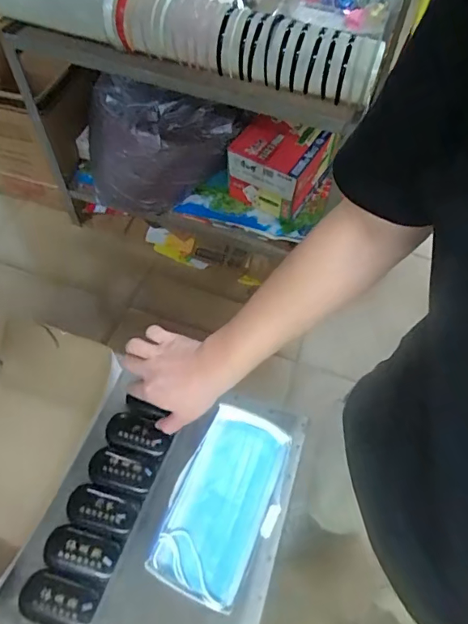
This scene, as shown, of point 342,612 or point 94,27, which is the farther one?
point 342,612

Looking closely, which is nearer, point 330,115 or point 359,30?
point 330,115

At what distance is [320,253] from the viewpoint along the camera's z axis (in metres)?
0.441

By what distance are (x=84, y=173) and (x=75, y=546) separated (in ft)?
4.300

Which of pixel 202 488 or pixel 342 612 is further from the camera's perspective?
pixel 342 612

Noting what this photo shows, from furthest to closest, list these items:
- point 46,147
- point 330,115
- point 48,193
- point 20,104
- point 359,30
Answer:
point 48,193 → point 46,147 → point 20,104 → point 359,30 → point 330,115

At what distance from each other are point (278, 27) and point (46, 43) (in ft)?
2.098

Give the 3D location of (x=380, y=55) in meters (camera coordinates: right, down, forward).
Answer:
(0.320, -0.563, 0.921)

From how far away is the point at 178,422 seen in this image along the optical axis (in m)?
0.564

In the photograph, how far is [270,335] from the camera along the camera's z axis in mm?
477

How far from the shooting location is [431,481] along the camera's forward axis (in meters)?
0.476

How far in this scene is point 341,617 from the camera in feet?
4.135

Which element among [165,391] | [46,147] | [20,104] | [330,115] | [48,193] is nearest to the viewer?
[165,391]

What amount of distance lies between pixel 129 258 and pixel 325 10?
3.418 feet

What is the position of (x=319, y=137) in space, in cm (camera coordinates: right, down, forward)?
(29.1, -59.8, 147.7)

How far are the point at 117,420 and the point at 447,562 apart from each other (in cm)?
40.1

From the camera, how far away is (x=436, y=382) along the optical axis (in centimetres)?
46.8

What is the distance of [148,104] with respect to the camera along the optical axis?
140.3cm

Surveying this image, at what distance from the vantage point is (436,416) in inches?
18.63

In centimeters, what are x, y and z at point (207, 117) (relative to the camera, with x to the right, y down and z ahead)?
(-8.3, -61.9, 138.7)

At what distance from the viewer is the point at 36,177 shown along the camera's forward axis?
167.0 centimetres

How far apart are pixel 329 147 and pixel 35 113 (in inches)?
39.02

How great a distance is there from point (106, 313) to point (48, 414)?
1.001m
